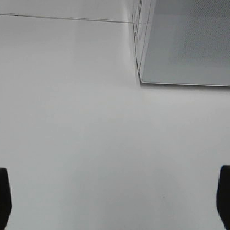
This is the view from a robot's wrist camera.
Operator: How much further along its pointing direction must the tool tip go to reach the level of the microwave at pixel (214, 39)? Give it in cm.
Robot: 34.8
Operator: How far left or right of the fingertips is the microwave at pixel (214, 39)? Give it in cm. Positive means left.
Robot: -16.5
